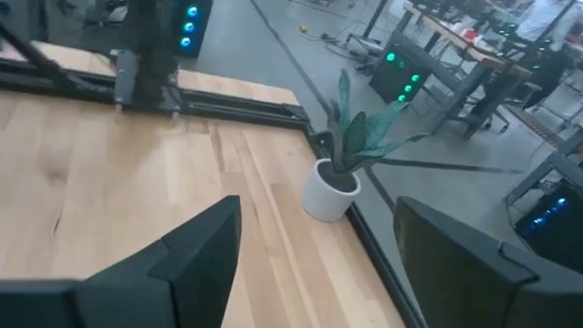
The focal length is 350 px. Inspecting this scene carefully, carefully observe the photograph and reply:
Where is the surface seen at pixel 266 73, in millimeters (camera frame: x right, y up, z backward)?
(-224, 797, -3047)

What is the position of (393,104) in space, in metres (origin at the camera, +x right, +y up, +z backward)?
(0.174, 0.101, -0.595)

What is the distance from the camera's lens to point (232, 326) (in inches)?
17.19

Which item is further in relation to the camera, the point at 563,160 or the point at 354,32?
the point at 354,32

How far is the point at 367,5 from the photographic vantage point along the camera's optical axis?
4.814m

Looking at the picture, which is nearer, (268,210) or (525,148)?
(268,210)

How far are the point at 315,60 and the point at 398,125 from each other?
3.783 ft

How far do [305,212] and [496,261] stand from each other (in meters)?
0.588

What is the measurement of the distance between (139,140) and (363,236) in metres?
0.443

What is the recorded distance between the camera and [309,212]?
0.648 metres

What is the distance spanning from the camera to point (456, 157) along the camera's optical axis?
3.444 m

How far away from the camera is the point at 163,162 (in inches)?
23.67

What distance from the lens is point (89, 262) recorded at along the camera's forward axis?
1.389ft

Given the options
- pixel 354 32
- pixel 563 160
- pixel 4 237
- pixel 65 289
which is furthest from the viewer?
pixel 354 32

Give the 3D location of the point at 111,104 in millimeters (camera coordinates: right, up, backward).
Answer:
(-348, 115, -660)

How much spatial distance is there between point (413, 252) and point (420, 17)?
4.069 metres

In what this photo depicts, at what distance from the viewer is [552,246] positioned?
8.096ft

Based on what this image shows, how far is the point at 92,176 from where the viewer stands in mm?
519

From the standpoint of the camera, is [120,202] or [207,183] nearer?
[120,202]

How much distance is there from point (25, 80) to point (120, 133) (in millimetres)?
187

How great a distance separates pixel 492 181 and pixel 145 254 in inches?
149.06

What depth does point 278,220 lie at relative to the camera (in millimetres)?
606

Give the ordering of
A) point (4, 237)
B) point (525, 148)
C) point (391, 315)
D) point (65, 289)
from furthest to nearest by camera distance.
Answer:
point (525, 148)
point (391, 315)
point (4, 237)
point (65, 289)
